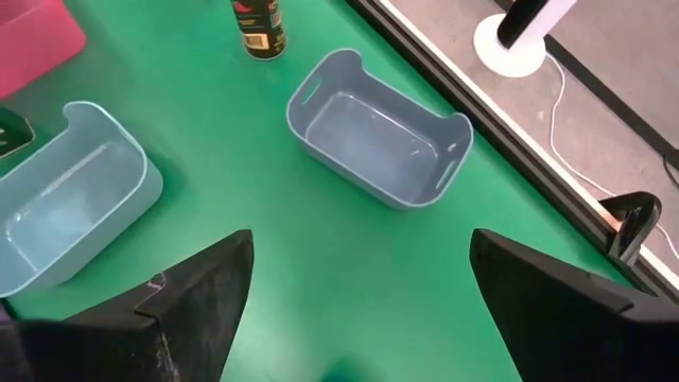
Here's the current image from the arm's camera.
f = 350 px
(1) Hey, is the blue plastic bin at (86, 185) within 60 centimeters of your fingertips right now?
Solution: Yes.
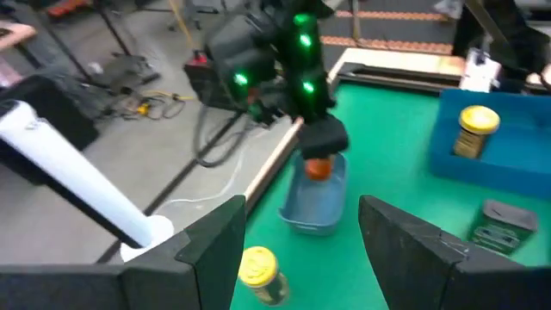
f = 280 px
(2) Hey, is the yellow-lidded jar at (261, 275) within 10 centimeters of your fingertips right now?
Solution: No.
